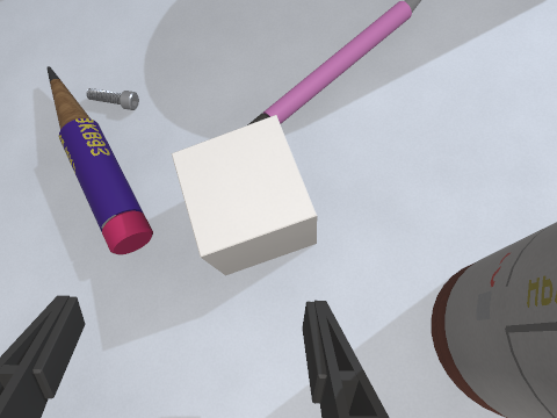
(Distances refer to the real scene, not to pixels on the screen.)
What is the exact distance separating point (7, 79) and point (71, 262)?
0.101 metres

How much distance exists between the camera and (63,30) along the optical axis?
187 millimetres

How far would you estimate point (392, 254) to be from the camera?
0.140m

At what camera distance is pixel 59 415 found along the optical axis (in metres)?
0.133

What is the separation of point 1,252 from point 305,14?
16.2cm

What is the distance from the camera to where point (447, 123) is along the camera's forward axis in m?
0.154

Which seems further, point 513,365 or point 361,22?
point 361,22

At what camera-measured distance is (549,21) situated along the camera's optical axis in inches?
6.43

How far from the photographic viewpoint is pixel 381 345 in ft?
0.432

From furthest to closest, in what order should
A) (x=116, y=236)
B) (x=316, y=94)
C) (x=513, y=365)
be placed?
(x=316, y=94) → (x=116, y=236) → (x=513, y=365)

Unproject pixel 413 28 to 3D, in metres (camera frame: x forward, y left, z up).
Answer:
(0.168, -0.055, 0.074)

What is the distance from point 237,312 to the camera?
0.139 metres

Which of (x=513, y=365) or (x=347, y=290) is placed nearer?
(x=513, y=365)

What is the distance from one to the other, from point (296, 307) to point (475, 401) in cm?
5.9

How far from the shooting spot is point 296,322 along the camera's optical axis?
0.136m

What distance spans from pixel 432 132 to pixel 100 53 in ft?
0.488

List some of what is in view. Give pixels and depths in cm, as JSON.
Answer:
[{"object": "block", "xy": [245, 197], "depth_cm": 11.4}, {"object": "bolt", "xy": [113, 98], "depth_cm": 16.5}, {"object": "pen", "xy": [340, 62], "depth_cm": 15.8}, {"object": "marker", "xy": [99, 174], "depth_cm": 14.2}]

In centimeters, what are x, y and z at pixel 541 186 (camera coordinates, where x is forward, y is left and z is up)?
(14.4, -8.9, 0.8)
